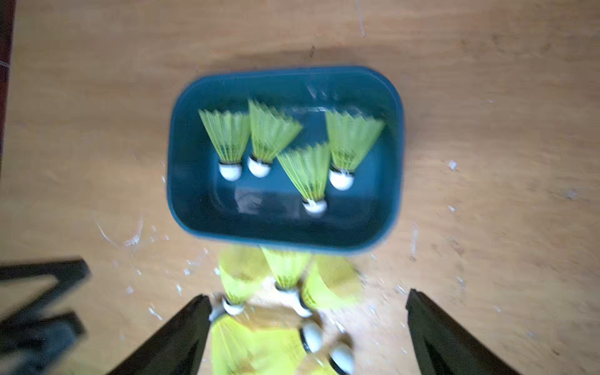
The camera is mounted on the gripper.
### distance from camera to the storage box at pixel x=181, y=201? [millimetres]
Approximately 240 mm.

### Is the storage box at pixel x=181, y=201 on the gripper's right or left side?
Left, I think.

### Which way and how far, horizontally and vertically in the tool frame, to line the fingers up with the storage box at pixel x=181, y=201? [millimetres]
Shift 139 mm left and 33 mm down.

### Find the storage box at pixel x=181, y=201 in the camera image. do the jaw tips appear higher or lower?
In the camera image, the jaw tips appear lower than the storage box at pixel x=181, y=201.

